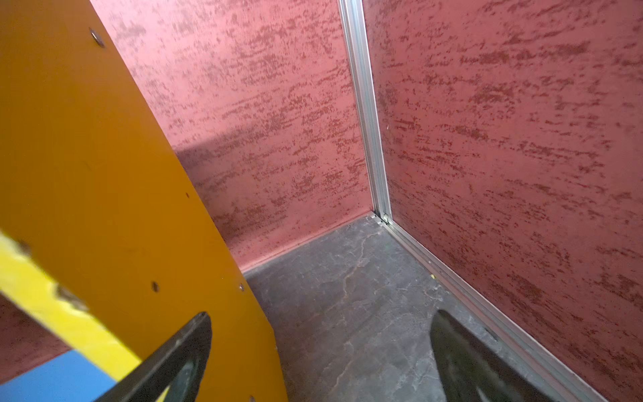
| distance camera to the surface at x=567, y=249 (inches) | 9.5 |
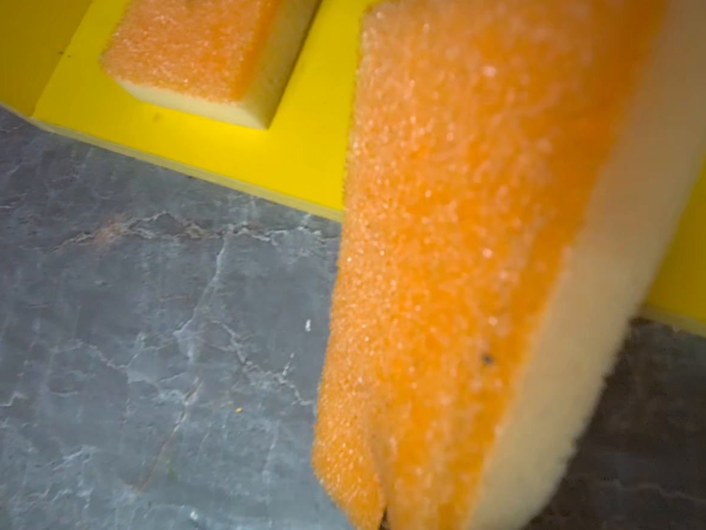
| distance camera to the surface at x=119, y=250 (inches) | 7.5 |
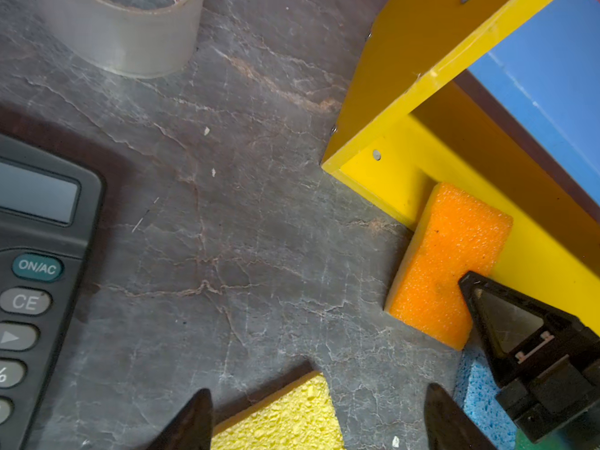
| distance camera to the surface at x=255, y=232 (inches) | 8.7 |
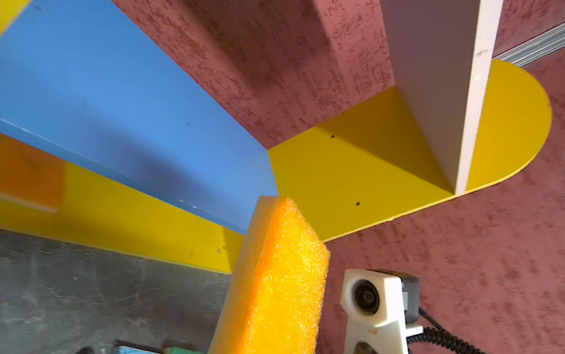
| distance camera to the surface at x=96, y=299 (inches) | 12.5 |
